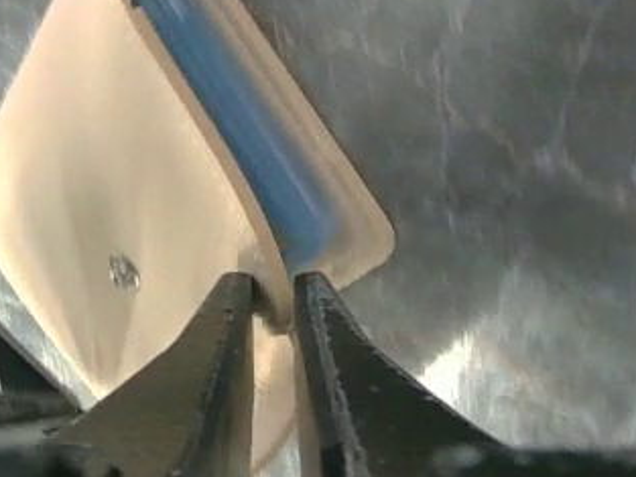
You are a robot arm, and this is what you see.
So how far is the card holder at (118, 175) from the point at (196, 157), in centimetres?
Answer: 2.6
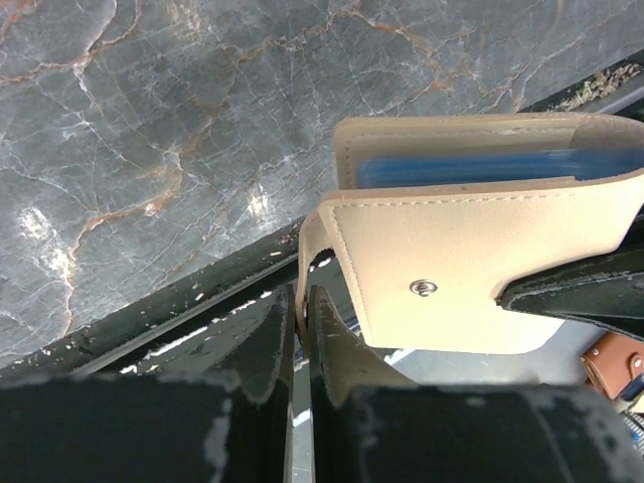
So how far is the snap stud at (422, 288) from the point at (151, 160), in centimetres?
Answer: 13.2
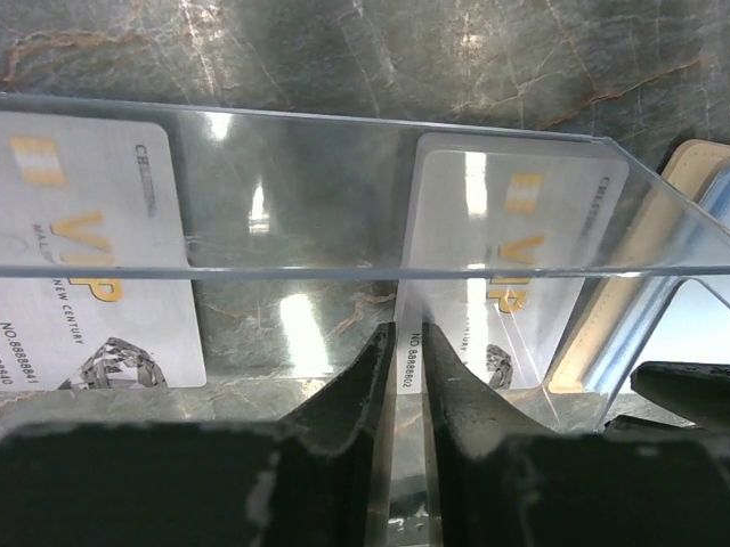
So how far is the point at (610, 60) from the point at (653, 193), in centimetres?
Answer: 3.8
